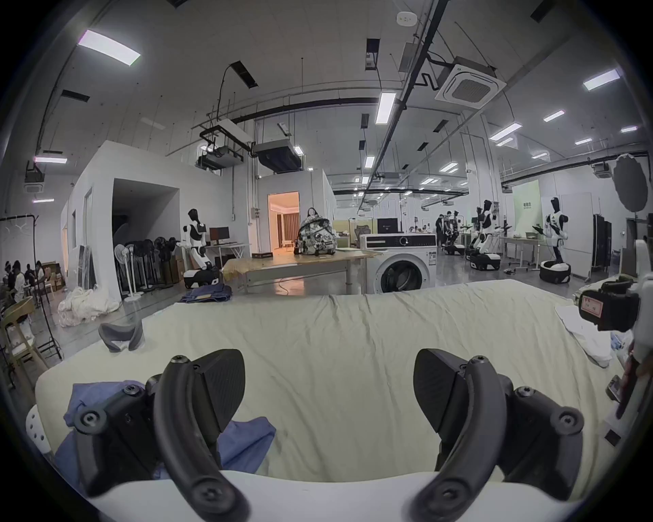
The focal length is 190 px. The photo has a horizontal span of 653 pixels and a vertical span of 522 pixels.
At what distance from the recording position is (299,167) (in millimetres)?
6134

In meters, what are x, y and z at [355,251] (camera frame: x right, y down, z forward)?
(0.208, -0.068, 1.363)

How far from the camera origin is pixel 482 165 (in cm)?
463.1

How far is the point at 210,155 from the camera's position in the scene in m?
4.407

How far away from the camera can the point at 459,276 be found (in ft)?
10.732

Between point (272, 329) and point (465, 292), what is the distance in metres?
0.883

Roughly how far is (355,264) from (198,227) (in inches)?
127.62

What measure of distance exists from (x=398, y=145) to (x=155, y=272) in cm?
995.7

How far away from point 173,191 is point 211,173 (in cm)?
152.1

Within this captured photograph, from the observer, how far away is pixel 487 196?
15.609ft

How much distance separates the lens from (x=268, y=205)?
252.86 inches

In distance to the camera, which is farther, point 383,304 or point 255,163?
point 255,163

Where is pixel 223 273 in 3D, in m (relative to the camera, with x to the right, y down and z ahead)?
(-0.514, 0.059, 0.880)

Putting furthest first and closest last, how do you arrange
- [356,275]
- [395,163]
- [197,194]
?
[395,163], [197,194], [356,275]

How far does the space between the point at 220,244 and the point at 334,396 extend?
5.490m

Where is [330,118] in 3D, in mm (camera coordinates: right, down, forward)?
(148, -5146, 5733)

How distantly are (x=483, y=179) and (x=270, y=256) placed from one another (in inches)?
280.76

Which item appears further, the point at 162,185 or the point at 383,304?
the point at 162,185

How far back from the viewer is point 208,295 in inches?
33.38

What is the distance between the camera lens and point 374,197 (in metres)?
7.671

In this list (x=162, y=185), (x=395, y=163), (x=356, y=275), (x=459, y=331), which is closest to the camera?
(x=459, y=331)

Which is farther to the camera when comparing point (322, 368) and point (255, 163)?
point (255, 163)

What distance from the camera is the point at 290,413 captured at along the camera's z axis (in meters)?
0.275
